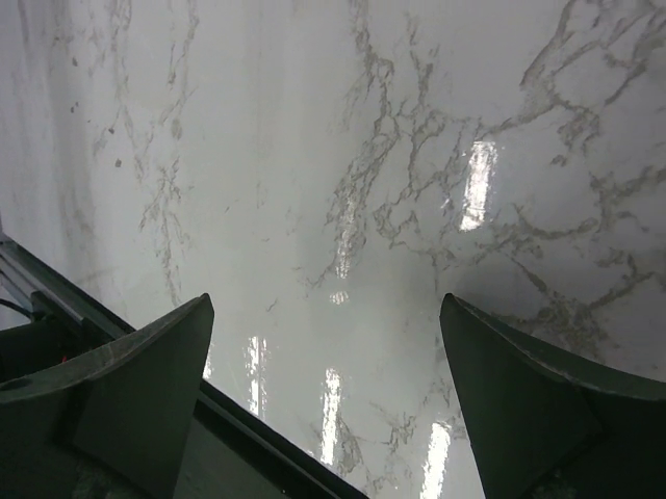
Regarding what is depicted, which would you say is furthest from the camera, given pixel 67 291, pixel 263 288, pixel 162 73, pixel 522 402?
pixel 67 291

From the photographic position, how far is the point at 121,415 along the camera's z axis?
85 millimetres

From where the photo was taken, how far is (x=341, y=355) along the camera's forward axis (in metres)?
0.19

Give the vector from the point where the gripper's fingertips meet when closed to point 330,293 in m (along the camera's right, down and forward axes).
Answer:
(0.002, 0.000, 0.043)

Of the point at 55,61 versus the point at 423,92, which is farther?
the point at 55,61

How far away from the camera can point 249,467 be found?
26.2 cm

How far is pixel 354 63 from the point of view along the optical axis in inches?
6.42

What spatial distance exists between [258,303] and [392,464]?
107mm

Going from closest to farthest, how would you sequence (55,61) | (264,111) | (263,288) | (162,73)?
(264,111) → (263,288) → (162,73) → (55,61)

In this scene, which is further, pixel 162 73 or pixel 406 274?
pixel 162 73

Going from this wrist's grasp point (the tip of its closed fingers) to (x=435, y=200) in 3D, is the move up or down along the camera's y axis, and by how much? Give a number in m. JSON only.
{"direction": "up", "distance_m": 0.039}

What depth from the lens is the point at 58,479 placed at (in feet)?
0.22

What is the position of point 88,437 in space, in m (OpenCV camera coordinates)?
(-0.045, 0.034, 0.074)

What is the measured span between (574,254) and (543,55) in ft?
0.20

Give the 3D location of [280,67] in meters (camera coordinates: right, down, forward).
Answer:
(-0.024, -0.086, 0.189)

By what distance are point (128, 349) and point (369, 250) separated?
104 mm

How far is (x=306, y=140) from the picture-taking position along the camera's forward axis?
0.612 ft

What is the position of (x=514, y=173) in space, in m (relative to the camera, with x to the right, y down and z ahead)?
(0.059, -0.025, 0.131)

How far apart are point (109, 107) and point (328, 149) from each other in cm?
22.3

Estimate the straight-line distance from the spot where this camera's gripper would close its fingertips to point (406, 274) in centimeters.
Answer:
3.7

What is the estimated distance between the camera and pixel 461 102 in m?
0.14

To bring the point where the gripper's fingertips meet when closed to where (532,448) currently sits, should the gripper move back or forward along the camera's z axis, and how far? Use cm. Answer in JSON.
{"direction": "back", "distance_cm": 6.5}

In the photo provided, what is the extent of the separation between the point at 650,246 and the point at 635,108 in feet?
0.12

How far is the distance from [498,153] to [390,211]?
0.153 feet

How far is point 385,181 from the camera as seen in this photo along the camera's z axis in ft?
0.53

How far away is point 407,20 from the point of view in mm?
146
